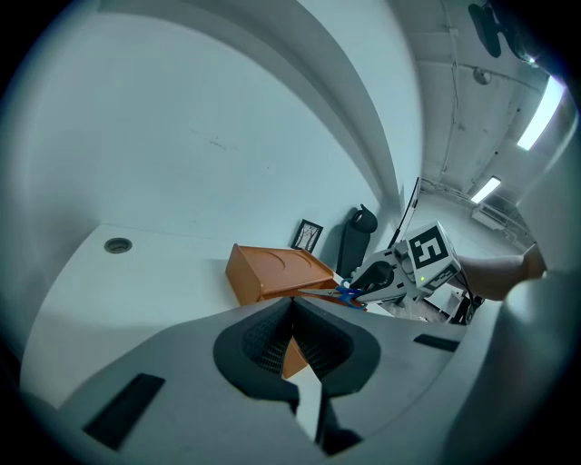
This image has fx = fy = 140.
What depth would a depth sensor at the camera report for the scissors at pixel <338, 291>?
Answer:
25.5 centimeters
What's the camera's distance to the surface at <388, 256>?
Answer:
23.8 centimeters
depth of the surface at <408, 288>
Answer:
18.4 centimeters
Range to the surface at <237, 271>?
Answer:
29.0 centimeters
